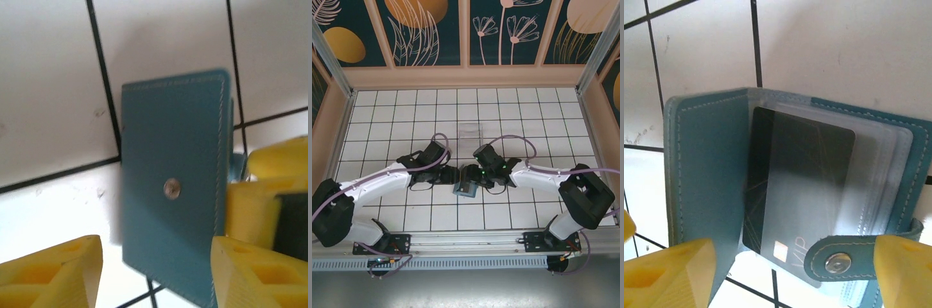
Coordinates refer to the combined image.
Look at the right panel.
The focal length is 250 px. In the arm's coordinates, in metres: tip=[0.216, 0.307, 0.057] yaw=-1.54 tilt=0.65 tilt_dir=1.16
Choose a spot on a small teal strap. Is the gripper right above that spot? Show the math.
Small teal strap: at (859, 253)
Spot straight below the gripper: (834, 215)
Error right in the image: about 0.019 m
Error up in the image: about -0.005 m
Image right, in the arm's axes = (cos(yaw), sin(yaw)) = (cos(-1.54), sin(-1.54)) = (0.031, -1.000)
Image up, in the arm's axes = (-sin(yaw), cos(yaw)) = (1.000, 0.031)
Move = error right * image right + error up * image up = 0.019 * (0.031, -1.000) + (-0.005) * (1.000, 0.031) = (-0.004, -0.019) m
Goal = tip + move = (0.216, 0.307) + (-0.004, -0.019) = (0.212, 0.288) m
Distance to move = sqrt((-0.004)^2 + (-0.019)^2) = 0.019 m
Lined up (within 0.02 m)? 0.019 < 0.02, so yes
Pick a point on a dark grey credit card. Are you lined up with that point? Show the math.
Dark grey credit card: at (794, 186)
Spot straight below the gripper: (834, 215)
Error right in the image: about -0.022 m
Error up in the image: about 0.012 m
Image right, in the arm's axes = (cos(yaw), sin(yaw)) = (cos(-1.54), sin(-1.54)) = (0.031, -1.000)
Image up, in the arm's axes = (-sin(yaw), cos(yaw)) = (1.000, 0.031)
Move = error right * image right + error up * image up = -0.022 * (0.031, -1.000) + 0.012 * (1.000, 0.031) = (0.011, 0.022) m
Goal = tip + move = (0.216, 0.307) + (0.011, 0.022) = (0.227, 0.329) m
Distance to move = sqrt(0.011^2 + 0.022^2) = 0.025 m
Lined up (within 0.02 m)? 0.025 >= 0.02, so no
